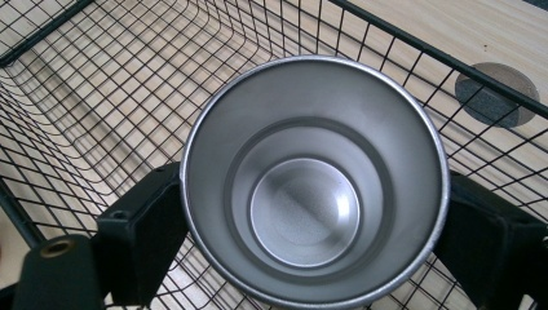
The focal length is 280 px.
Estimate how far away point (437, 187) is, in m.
0.072
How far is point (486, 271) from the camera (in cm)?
6.3
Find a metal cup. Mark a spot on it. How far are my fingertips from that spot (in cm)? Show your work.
Where the fingertips would meet: at (295, 171), depth: about 11.2 cm
Metal cup: at (314, 177), depth: about 10.6 cm
Ahead = object depth - fingertip depth = 10.6 - 11.2 = -0.6 cm
Right of the fingertips: about 0.7 cm
Down from the fingertips: about 0.2 cm
Distance = sqrt(ahead^2 + right^2 + down^2) = sqrt((-0.6)^2 + 0.7^2 + 0.2^2) = 0.9 cm
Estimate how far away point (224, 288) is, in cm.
15.4
